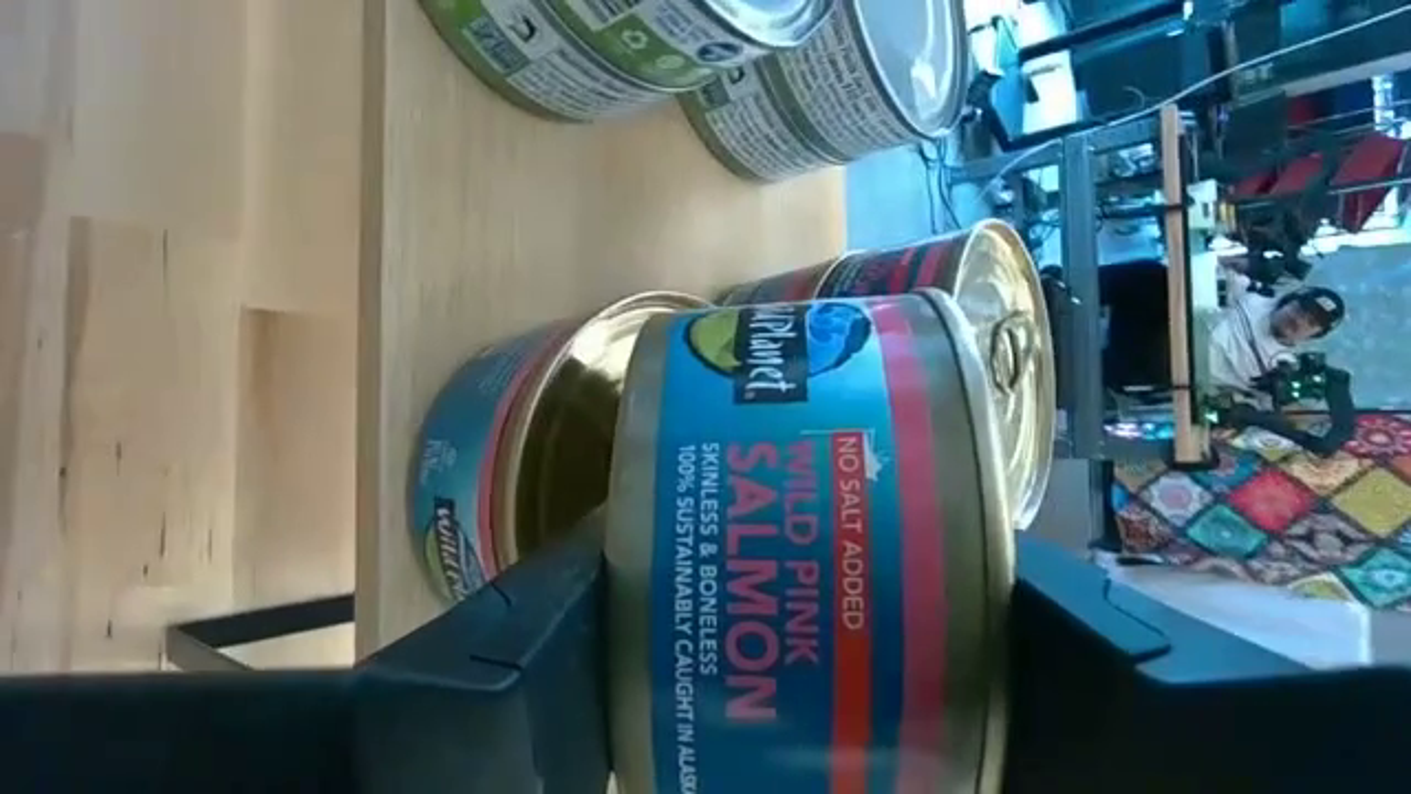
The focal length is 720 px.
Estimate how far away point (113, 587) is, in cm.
22.5
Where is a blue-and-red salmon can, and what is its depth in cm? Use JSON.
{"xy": [816, 508], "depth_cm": 7.7}
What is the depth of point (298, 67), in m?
0.273
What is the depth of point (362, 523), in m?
0.150
